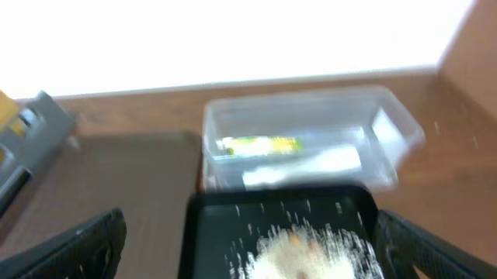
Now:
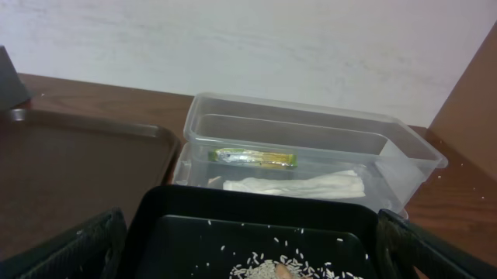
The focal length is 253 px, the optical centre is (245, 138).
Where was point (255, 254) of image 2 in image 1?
[272, 226]
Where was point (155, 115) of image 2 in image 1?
[176, 115]
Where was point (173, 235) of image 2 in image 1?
[213, 221]
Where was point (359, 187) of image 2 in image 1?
[355, 158]
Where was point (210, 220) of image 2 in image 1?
[236, 205]
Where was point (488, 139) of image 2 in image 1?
[492, 77]
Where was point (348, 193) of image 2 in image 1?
[345, 164]
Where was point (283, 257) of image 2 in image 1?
[293, 225]
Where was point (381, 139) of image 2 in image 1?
[374, 107]
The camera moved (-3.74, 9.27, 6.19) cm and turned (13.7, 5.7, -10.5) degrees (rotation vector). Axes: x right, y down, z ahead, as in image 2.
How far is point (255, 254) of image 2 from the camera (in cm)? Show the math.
Match in image 1: (272, 226)
Lens distortion: small
Without the rotation = (272, 226) rotated by (-13.7, -5.7, 10.5) degrees = (224, 303)
Shift in y = 303 - 254 = 49 px
Pixels from centre = 303 - 138 = 165 px
Depth = (focal length × move down - pixels from centre × move ahead) / shift = (253 × 9.27 - 165 × 6.19) / 49 = (2345.31 - 1021.35) / 49 = 1323.96 / 49 = 27.0 cm
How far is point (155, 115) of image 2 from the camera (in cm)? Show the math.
Match in image 1: (176, 115)
Lens distortion: small
Without the rotation = (176, 115) rotated by (-13.7, -5.7, 10.5) degrees = (148, 161)
Shift in y = 161 - 115 = 46 px
Pixels from centre = 161 - 138 = 23 px
Depth = (focal length × move down - pixels from centre × move ahead) / shift = (253 × 9.27 - 23 × 6.19) / 46 = (2345.31 - 142.37) / 46 = 2202.94 / 46 = 47.9 cm
